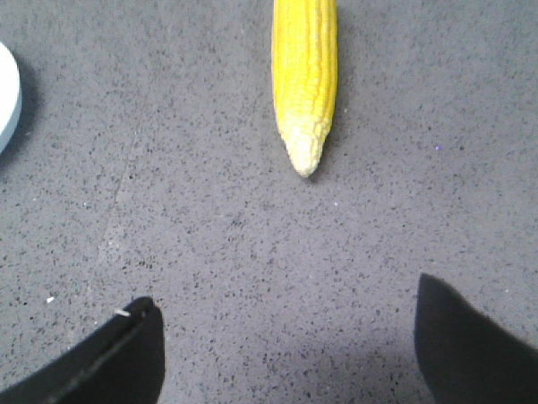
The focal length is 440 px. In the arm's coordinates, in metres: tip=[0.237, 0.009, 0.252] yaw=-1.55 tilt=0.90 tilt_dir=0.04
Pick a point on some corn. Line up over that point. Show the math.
Corn: pixel (305, 62)
Going straight down, the gripper lands at: (301, 401)
Offset right in the image ≈ 0.010 m
Offset up in the image ≈ 0.206 m
Image right, in the arm's axes = (cos(yaw), sin(yaw)) = (cos(-1.55), sin(-1.55)) = (0.021, -1.000)
Image up, in the arm's axes = (-sin(yaw), cos(yaw)) = (1.000, 0.021)
Move = offset right * image right + offset up * image up = 0.010 * (0.021, -1.000) + 0.206 * (1.000, 0.021) = (0.206, -0.006) m
New position = tip + move = (0.237, 0.009) + (0.206, -0.006) = (0.443, 0.003) m
Distance to move = sqrt(0.206^2 + (-0.006)^2) = 0.206 m
Lined up before moving (within 0.02 m)? 0.206 >= 0.02, so no
